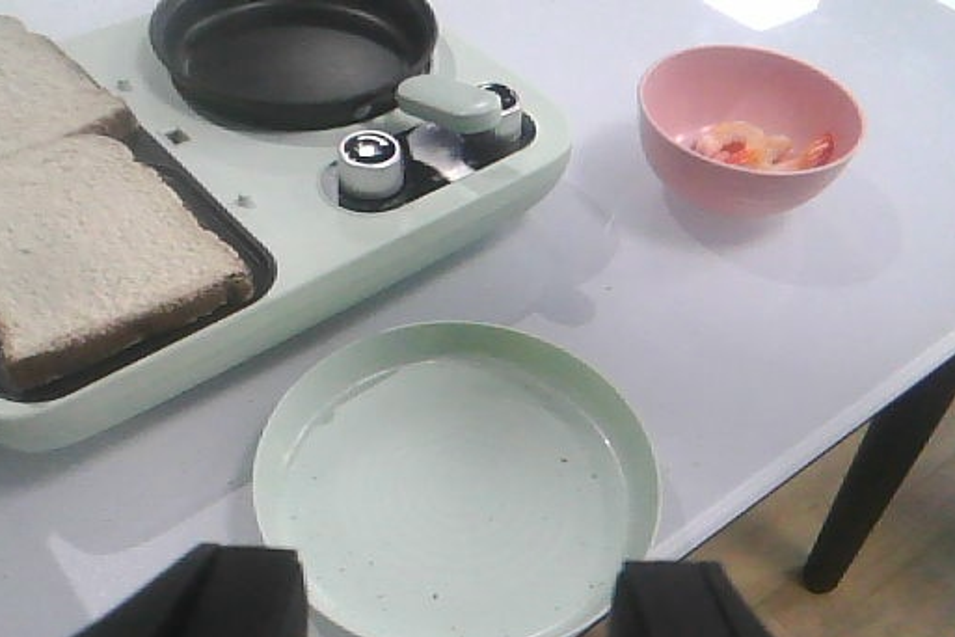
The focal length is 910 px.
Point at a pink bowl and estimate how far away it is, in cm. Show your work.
Pixel: (708, 84)
Edge pixels: (641, 131), (862, 131)
Apparent size = 862 - 641 = 221 px
True size ≈ 13.4 cm
Depth = focal length × true size / apparent size = 910 × 13.4 / 221 = 55.2 cm
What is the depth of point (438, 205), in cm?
47.1
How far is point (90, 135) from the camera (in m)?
0.479
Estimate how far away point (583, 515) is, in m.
0.420
